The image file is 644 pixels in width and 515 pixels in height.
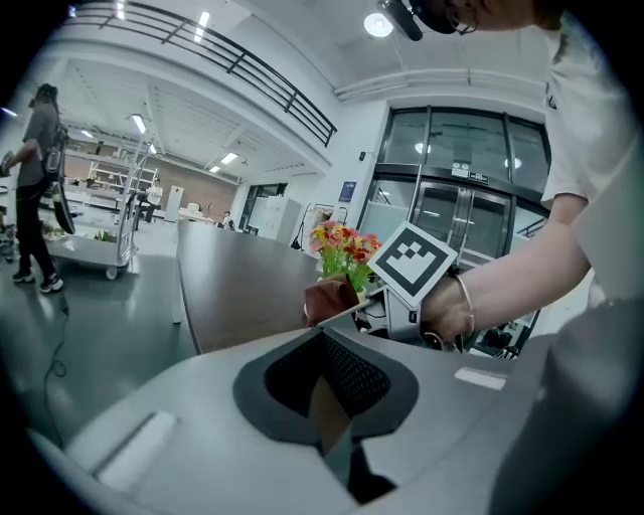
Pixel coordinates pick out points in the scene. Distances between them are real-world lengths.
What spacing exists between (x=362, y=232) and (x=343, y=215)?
0.56 meters

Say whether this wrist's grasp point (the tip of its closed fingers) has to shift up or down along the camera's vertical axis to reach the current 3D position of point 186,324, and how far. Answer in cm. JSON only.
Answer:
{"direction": "down", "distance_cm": 3.5}

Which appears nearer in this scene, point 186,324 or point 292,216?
point 186,324

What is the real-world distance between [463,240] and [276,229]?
3.65 meters

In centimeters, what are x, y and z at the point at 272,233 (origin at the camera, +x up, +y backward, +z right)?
(50.0, -349.1, -117.2)

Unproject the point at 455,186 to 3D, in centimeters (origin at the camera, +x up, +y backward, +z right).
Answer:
(117.0, -196.6, 228.6)

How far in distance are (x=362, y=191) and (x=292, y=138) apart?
5.551 feet

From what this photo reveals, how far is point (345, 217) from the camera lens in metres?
2.83

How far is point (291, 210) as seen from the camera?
3.48 metres

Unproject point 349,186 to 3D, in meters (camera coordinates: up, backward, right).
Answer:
(1.389, -2.900, 0.570)

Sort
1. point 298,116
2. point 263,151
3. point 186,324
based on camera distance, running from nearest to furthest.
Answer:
1. point 186,324
2. point 298,116
3. point 263,151

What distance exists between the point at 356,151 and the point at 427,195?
1725mm

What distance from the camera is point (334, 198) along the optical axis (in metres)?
3.10

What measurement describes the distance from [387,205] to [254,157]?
3.94 m

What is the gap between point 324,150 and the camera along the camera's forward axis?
295.4 centimetres

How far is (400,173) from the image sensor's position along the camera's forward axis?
99.32 inches

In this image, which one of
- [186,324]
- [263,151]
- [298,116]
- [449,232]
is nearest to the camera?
[186,324]

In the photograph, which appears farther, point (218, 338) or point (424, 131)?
point (424, 131)

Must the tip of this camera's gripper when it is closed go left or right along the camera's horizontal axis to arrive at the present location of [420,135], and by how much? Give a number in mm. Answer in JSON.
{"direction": "right", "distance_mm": 2099}

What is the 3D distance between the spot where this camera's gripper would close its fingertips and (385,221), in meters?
3.00

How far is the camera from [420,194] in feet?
7.74

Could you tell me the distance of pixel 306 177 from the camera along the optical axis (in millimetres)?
3734

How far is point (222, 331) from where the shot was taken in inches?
6.36

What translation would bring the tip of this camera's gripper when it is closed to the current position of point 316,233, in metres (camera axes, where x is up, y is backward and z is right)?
(0.089, -0.144, -0.017)

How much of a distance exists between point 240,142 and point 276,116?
5.617ft

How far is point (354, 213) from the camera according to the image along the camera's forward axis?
281.1 cm
